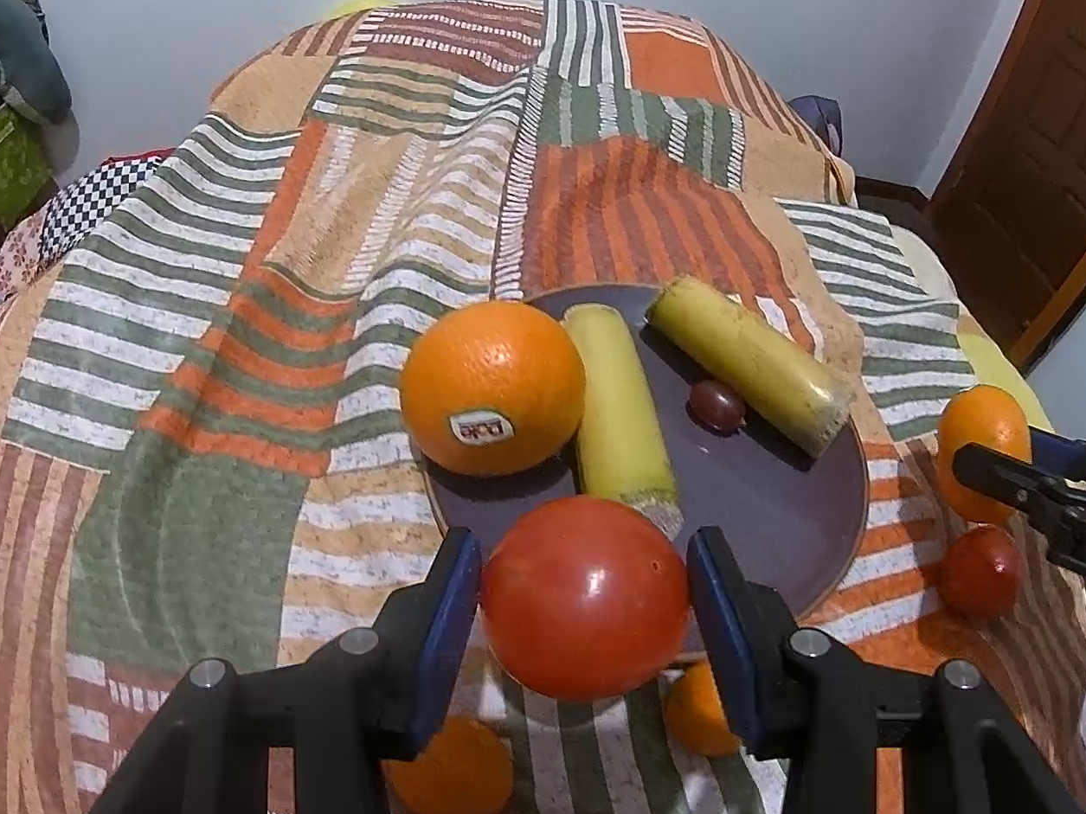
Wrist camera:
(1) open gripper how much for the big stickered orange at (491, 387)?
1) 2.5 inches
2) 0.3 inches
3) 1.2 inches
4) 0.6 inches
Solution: 1
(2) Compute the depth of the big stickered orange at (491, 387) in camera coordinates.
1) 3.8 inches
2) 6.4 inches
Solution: 2
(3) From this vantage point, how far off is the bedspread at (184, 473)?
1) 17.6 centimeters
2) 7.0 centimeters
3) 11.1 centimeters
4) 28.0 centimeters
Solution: 1
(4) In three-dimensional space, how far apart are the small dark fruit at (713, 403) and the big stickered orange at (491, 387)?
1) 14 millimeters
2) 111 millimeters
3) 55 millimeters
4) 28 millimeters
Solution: 2
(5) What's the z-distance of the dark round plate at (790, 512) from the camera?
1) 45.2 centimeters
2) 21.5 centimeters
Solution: 2
